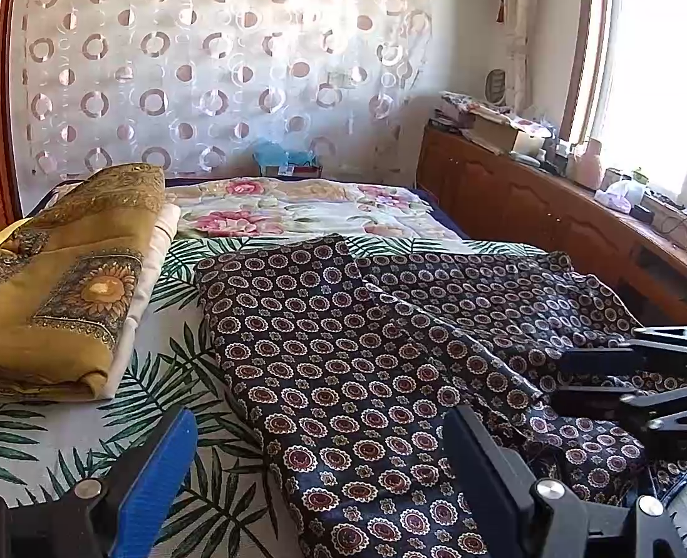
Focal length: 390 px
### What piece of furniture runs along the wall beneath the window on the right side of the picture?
A low wooden cabinet

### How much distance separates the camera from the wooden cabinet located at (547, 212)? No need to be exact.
147 cm

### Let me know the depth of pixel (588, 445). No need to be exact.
19 cm

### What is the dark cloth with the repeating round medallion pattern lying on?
It is lying on the bed, on top of a sheet with a green leaf print.

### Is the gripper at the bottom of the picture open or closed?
Open

